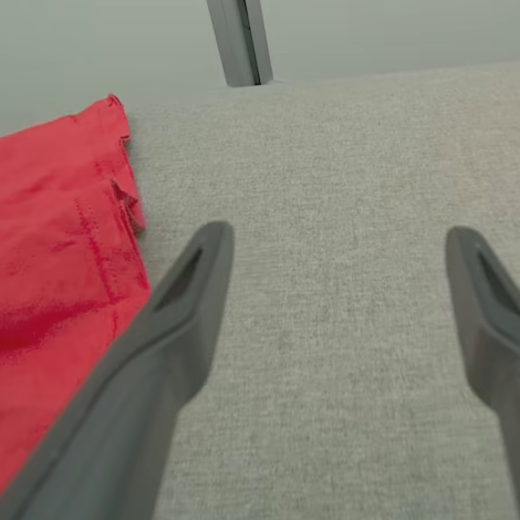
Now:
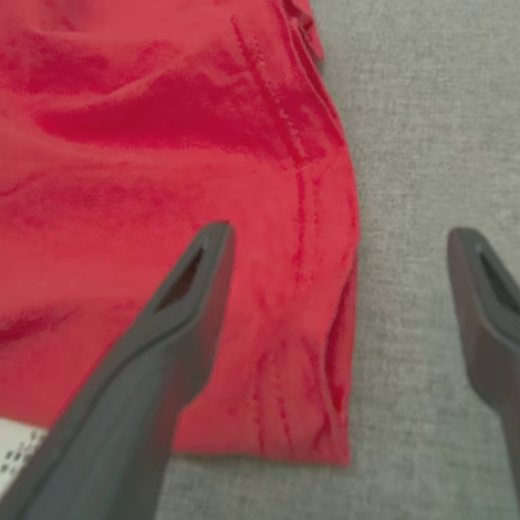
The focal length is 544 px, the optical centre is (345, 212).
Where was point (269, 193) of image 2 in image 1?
[92, 325]
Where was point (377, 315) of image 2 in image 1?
hidden
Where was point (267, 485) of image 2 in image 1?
hidden
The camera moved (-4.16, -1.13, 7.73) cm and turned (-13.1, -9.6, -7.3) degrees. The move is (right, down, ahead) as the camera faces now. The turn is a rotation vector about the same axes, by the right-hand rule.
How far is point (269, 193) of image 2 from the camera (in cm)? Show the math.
In image 1: (92, 325)
Lens distortion: small
With the camera's turn undone = (92, 325) rotated by (13.1, 9.6, 7.3) degrees = (195, 171)
Shift in x = 195 − 269 = -74 px
Pixels from centre = 195 − 345 = -150 px
Depth = (focal length × move right − pixels from centre × move ahead) ÷ shift = (544 × (-4.16) − (-150) × 7.73) ÷ (-74) = (-2263.04 − (-1159.5)) ÷ (-74) = -1103.54 ÷ (-74) = 14.9 cm
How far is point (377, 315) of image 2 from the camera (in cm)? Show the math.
In image 1: hidden, so can't triangulate
Estimated depth ≈ 12.6 cm
